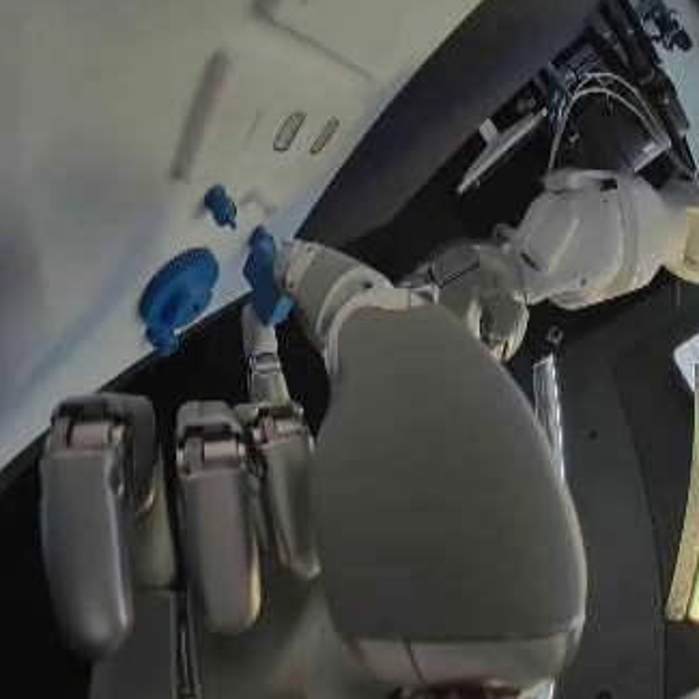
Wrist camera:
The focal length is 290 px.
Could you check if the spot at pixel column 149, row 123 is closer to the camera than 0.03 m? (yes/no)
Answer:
No
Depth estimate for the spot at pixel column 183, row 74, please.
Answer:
About 7.4 cm
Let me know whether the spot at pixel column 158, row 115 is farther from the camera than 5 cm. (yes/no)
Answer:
Yes
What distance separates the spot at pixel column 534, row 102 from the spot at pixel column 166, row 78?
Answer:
About 170.9 cm
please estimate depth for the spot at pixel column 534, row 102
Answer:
About 110.6 cm
